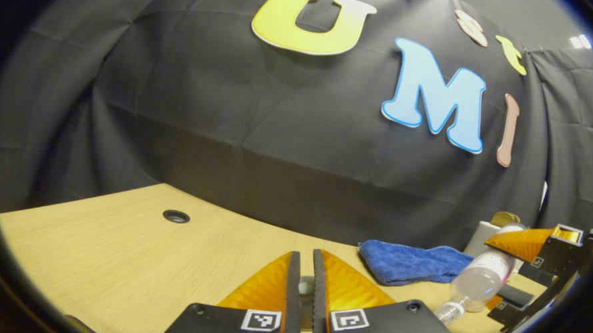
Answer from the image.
Along the viewing direction, how far away is the point at (178, 66)? 0.463 m.
In this picture, how far from the camera is the point at (208, 30)? 0.455 m.
Tell me how far into the scene the point at (453, 69) sits, measured from the camera. 0.482 m.
Please compute the straight-line distance between the point at (178, 66) and the point at (208, 30). 0.148 m.
How far off is the point at (197, 219) from whoever took this picture? 0.410 m.
Estimate how far from the lens the point at (187, 25) is. 0.450 m.
Compute the depth of the point at (337, 47) in camera coordinates. 0.471 m.
